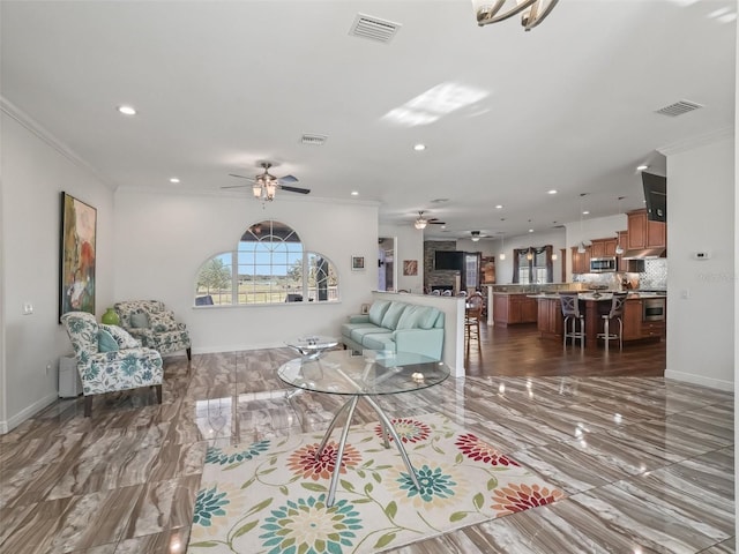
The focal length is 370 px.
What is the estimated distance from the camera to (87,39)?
2428mm

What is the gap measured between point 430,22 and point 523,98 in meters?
1.36

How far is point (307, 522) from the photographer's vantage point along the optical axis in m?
2.06

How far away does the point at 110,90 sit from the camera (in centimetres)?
307

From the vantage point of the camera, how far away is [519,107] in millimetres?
3402

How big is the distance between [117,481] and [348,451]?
1559mm

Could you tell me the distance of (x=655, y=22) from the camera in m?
2.31

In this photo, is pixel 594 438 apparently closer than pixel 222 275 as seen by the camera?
Yes

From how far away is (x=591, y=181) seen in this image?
610cm

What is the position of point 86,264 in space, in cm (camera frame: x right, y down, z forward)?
(-370, -16, 489)

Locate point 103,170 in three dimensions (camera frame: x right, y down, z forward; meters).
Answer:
(-3.71, -1.49, 5.22)

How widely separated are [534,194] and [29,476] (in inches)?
301

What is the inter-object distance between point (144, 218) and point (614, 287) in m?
10.9

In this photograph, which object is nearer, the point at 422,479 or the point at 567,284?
the point at 422,479

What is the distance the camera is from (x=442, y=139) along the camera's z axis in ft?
13.7

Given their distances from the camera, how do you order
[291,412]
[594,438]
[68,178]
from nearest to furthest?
1. [594,438]
2. [291,412]
3. [68,178]

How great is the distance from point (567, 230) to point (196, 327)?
10.1 meters

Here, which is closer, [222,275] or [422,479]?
[422,479]

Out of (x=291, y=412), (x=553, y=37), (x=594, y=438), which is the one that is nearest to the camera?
(x=553, y=37)

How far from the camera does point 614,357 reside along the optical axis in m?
6.16

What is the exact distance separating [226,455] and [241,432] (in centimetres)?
43

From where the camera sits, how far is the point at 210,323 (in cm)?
665

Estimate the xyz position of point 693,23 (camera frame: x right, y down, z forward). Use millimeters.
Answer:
(2016, -1578, 2332)
